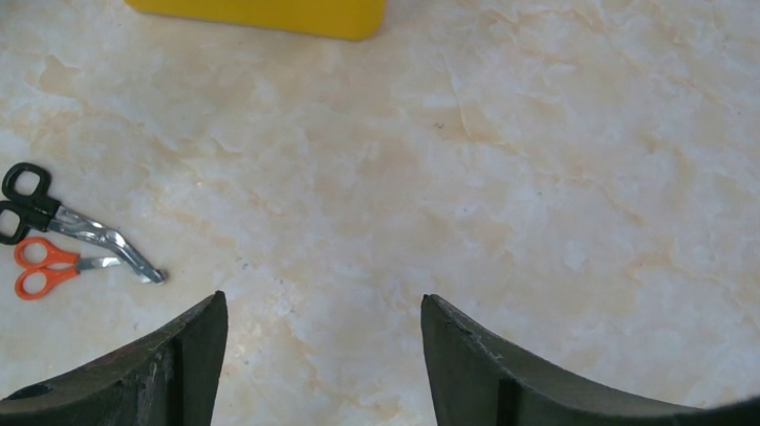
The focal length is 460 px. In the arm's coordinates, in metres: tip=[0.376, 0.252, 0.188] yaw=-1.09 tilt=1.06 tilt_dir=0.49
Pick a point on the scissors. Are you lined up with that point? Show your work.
Scissors: at (43, 216)
Spot straight below the gripper: (332, 316)
Error right in the image ≈ -0.213 m
Error up in the image ≈ 0.073 m
Image right, in the arm's axes = (cos(yaw), sin(yaw)) = (cos(-1.09), sin(-1.09)) = (0.462, -0.887)
Image up, in the arm's axes = (-sin(yaw), cos(yaw)) = (0.887, 0.462)
Move = error right × image right + error up × image up = -0.213 × (0.462, -0.887) + 0.073 × (0.887, 0.462) = (-0.034, 0.223) m
Goal = tip + move = (0.376, 0.252) + (-0.034, 0.223) = (0.342, 0.475) m
Length of the move = √((-0.034)² + 0.223²) = 0.226 m
Lined up (within 0.02 m)? 0.226 ≥ 0.02, so no
